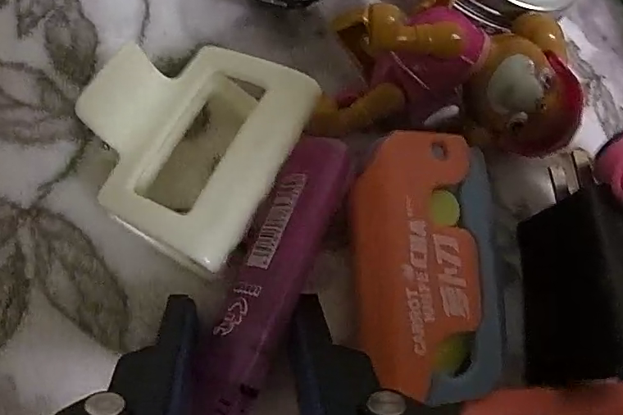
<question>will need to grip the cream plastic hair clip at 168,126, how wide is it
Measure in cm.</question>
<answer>Best guess: 4.7 centimeters.</answer>
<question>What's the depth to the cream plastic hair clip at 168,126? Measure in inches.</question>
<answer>It's 4.6 inches away.</answer>
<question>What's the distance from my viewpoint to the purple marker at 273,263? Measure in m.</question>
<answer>Looks like 0.115 meters.</answer>
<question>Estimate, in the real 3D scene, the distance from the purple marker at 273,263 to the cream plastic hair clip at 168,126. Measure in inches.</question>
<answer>They're about 1.6 inches apart.</answer>
